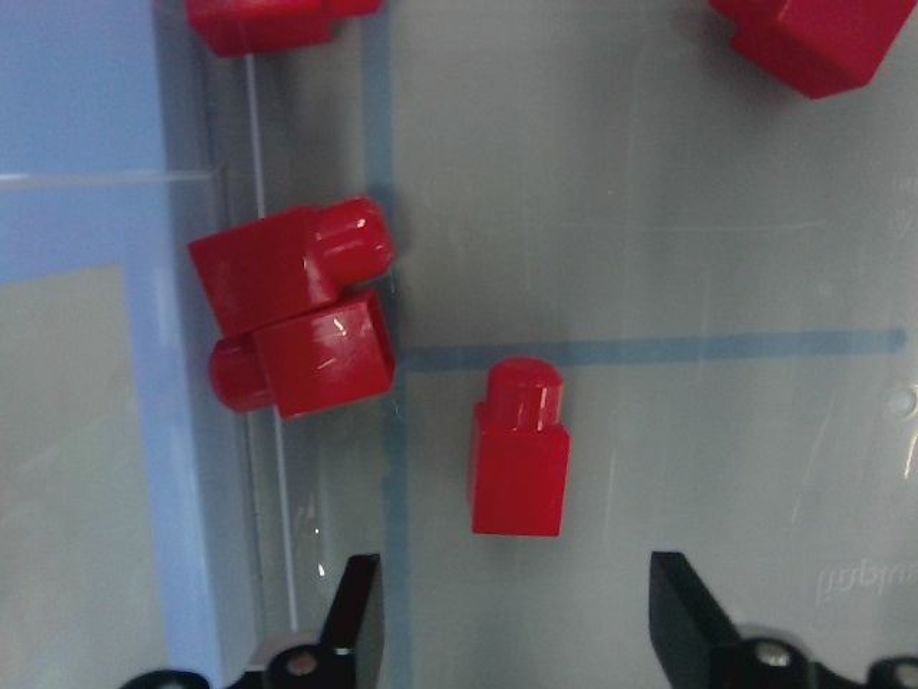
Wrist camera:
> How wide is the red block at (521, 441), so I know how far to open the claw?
About 32 millimeters
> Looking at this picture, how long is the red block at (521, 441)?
About 60 millimeters
